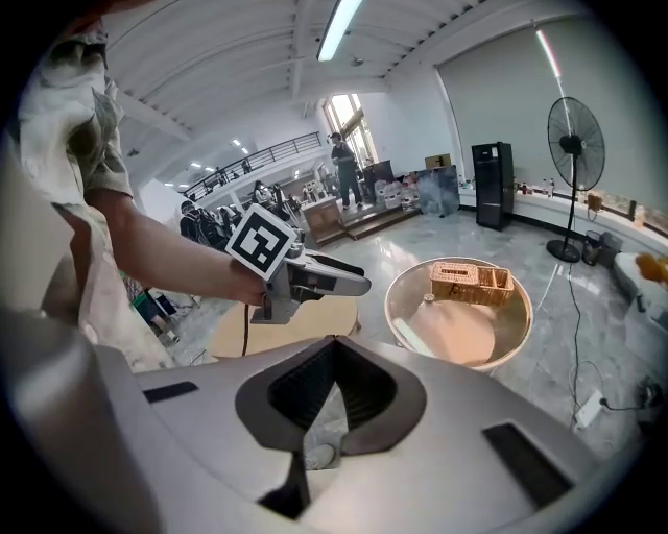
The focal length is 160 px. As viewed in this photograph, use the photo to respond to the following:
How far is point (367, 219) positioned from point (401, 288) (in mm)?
2419

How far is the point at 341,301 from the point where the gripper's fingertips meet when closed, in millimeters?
715

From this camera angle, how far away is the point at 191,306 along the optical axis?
2671 mm

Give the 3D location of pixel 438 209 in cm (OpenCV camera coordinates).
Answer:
(179.3, -91.4, 240.9)

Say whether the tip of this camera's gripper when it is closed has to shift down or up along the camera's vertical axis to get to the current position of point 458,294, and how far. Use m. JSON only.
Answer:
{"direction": "down", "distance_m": 0.079}

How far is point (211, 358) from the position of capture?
4.274 feet

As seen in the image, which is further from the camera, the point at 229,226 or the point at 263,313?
the point at 229,226

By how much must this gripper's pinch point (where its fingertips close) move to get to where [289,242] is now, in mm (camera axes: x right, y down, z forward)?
(-47, -75, 73)

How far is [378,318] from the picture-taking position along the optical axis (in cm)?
121.9

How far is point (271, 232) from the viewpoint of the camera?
175 mm

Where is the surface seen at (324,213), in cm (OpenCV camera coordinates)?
(-21.9, -86.2, 275.5)

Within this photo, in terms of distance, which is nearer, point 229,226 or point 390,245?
point 390,245

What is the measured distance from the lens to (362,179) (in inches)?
164.89

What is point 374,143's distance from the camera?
13.108 feet

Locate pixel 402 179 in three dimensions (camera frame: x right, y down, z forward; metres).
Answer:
(1.465, -1.810, 3.135)

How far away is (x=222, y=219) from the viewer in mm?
3097

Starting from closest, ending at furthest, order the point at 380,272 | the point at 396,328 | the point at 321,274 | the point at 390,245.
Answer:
the point at 321,274 → the point at 396,328 → the point at 380,272 → the point at 390,245

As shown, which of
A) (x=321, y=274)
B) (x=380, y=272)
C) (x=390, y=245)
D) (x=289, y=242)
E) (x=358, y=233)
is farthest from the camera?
(x=358, y=233)

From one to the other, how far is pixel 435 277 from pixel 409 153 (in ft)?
12.429

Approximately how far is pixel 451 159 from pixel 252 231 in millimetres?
3476

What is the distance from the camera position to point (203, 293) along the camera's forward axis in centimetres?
20.5

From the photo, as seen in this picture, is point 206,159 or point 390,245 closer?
point 390,245

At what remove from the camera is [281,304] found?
0.717 feet

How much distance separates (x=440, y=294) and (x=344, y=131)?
23.534 ft

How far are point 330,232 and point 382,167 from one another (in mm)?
2036

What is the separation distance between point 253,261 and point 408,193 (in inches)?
132.43

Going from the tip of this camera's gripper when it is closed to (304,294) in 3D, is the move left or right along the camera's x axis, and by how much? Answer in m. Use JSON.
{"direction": "left", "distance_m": 0.044}
